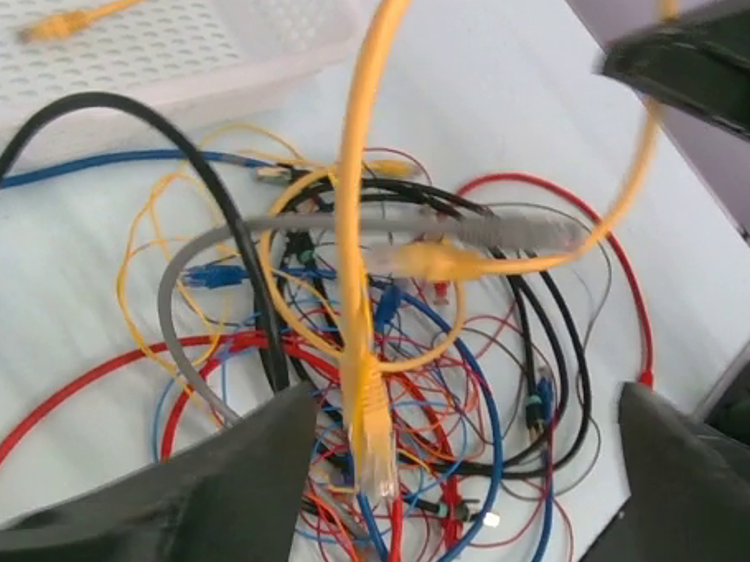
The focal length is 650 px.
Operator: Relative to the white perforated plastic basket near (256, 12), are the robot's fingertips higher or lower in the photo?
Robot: lower
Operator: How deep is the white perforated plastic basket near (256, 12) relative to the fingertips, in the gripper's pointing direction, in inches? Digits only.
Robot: 15.9
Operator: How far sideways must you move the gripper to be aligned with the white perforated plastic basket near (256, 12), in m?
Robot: left by 0.158
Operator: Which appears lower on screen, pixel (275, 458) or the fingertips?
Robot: pixel (275, 458)
